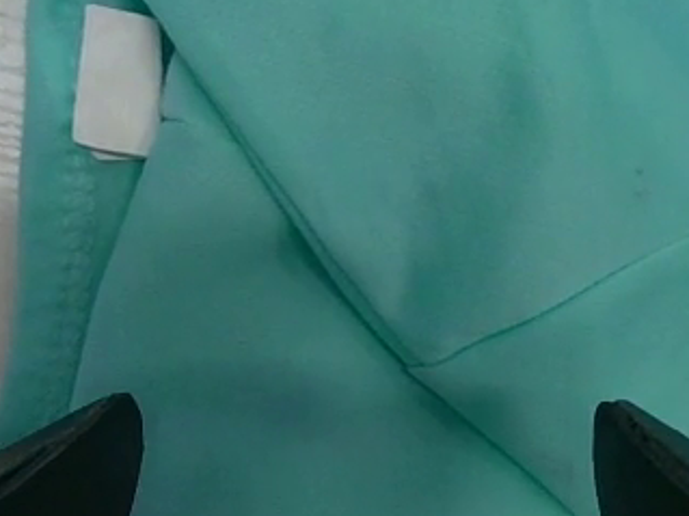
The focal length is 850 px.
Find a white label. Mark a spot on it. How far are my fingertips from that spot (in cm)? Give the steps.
Where the fingertips would meet: pixel (368, 414), depth ≈ 14.9 cm
White label: pixel (113, 80), depth ≈ 16.2 cm
Forward = object depth − fingertip depth = 16.2 − 14.9 = 1.3 cm
Right of the fingertips ≈ -4.9 cm
Down from the fingertips ≈ -6.2 cm
Total distance = √(forward² + right² + down²) = √(1.3² + (-4.9)² + (-6.2)²) = 8.0 cm
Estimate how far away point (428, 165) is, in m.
0.19
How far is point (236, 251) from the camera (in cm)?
17.3
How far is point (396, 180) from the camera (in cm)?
18.6
